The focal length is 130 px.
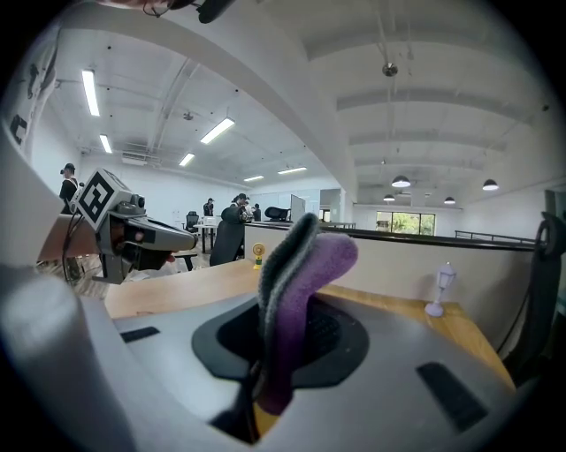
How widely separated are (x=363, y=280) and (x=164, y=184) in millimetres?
6227

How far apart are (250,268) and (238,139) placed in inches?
169.13

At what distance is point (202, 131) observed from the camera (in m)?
3.085

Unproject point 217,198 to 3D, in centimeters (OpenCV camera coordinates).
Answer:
(-293.7, -114.0, 564.0)

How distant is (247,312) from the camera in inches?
2.73

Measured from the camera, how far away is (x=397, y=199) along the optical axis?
459.4cm

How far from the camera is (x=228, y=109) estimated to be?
2467 millimetres

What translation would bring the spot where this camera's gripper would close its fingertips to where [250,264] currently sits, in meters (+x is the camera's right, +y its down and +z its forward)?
(-0.198, 0.212, 0.714)

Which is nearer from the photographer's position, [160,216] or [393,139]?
[393,139]

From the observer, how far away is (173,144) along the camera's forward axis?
3372 mm

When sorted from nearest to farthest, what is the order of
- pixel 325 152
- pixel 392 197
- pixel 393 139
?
pixel 325 152
pixel 393 139
pixel 392 197

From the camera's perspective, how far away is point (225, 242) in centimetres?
116.9

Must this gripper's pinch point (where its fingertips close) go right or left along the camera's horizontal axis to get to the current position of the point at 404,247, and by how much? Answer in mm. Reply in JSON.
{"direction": "right", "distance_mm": 489}

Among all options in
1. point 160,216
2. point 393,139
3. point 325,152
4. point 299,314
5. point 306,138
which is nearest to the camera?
point 299,314

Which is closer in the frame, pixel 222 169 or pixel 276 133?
pixel 276 133

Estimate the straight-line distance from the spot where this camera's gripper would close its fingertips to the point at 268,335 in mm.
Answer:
40

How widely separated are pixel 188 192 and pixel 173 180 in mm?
765

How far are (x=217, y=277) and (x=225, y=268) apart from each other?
116 millimetres

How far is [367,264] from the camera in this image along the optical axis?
1.627ft

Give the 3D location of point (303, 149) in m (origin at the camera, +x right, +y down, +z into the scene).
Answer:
(0.734, -2.572, 4.263)

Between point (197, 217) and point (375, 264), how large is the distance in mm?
5525

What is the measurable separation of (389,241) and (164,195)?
6164 millimetres

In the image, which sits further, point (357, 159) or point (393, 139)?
point (357, 159)

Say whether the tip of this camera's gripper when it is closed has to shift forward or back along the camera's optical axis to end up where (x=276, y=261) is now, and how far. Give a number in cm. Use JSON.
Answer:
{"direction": "back", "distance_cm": 2.7}

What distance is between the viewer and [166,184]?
404.9cm

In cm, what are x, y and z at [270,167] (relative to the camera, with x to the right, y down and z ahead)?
(-53.4, -239.1, 540.6)

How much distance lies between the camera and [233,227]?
1.176 meters
